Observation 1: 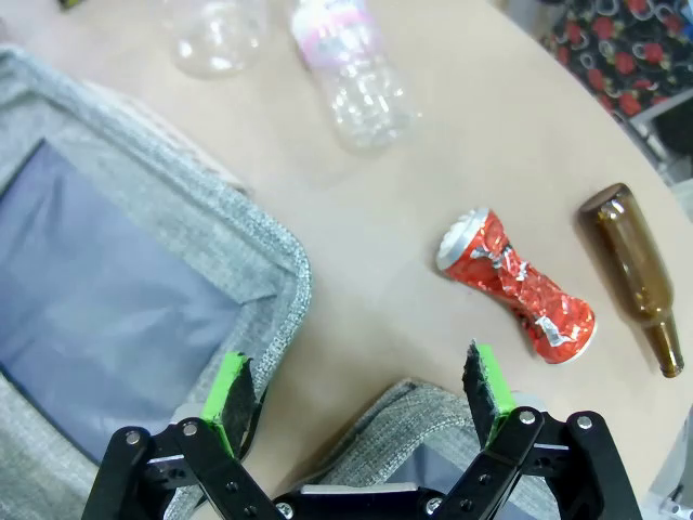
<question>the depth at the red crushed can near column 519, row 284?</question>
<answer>roughly 23.2 cm</answer>
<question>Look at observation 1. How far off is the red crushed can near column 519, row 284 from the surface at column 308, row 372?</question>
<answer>roughly 14.8 cm</answer>
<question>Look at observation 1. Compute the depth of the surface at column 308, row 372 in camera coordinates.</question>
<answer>roughly 25.5 cm</answer>
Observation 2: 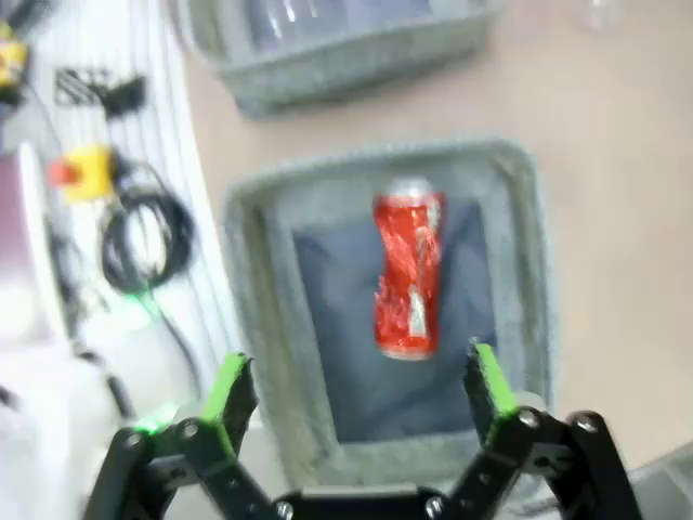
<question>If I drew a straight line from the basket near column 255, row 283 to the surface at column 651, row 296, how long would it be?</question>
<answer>roughly 36.6 cm</answer>
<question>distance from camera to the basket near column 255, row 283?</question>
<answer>roughly 29.4 cm</answer>
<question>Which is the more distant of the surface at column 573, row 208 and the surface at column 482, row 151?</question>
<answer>the surface at column 573, row 208</answer>
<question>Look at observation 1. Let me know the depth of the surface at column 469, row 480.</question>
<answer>roughly 7.8 cm</answer>
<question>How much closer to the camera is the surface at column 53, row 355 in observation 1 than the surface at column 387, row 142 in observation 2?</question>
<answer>10.0 cm</answer>
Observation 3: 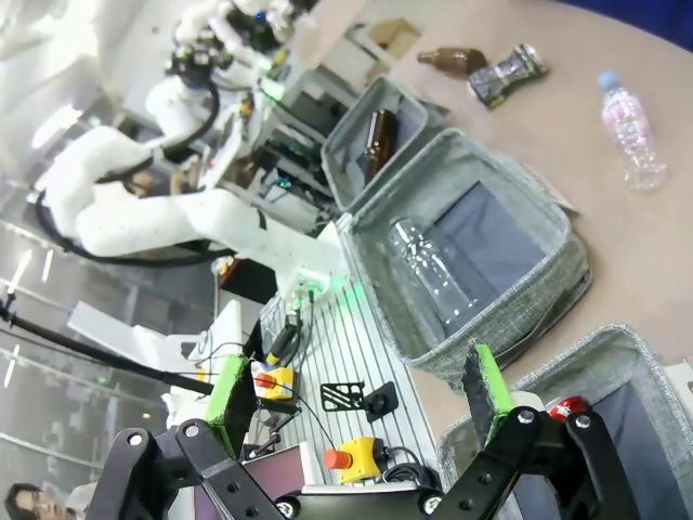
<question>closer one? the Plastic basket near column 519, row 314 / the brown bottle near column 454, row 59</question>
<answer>the Plastic basket</answer>
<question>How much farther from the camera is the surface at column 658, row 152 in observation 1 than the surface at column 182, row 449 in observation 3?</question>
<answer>130.4 cm</answer>
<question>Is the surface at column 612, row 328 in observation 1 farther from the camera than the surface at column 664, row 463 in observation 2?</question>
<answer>no</answer>
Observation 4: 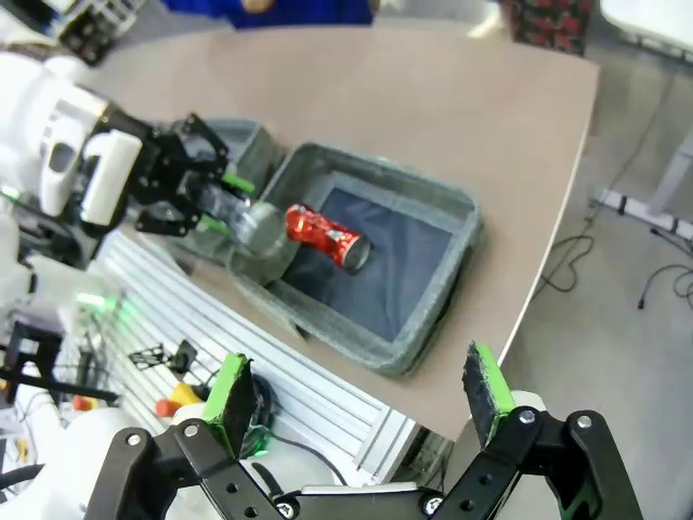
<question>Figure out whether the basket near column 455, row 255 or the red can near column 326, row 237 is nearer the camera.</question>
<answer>the basket</answer>
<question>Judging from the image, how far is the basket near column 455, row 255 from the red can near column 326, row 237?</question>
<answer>roughly 17.6 cm</answer>
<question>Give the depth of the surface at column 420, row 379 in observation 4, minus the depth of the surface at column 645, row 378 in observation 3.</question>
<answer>18.2 cm</answer>
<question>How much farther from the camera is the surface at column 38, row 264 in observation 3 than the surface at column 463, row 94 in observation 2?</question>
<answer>269.1 cm</answer>
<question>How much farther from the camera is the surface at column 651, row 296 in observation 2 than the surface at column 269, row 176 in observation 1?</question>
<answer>4.1 cm</answer>
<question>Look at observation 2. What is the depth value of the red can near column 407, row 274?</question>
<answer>roughly 29.0 cm</answer>
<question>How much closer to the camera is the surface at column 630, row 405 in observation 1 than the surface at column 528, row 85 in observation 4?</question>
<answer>22.4 cm</answer>
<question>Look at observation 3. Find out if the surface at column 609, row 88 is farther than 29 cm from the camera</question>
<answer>yes</answer>
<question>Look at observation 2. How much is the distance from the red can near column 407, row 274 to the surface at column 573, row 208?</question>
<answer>roughly 16.6 cm</answer>
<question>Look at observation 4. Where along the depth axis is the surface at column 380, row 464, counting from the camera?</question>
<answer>roughly 57.1 cm</answer>
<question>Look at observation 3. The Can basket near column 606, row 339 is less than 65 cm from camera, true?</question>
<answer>yes</answer>
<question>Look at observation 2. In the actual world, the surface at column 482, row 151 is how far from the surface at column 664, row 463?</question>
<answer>roughly 47.9 cm</answer>
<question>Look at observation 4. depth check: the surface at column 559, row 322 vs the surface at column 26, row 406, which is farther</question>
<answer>the surface at column 559, row 322</answer>
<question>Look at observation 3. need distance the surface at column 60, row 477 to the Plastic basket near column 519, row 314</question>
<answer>roughly 336.5 cm</answer>
